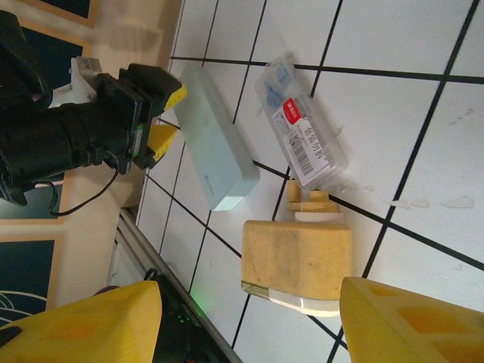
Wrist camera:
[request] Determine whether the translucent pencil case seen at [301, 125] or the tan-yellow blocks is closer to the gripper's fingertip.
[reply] tan-yellow blocks
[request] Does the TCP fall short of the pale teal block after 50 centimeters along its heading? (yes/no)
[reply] no
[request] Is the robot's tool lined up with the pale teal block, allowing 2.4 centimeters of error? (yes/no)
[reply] no
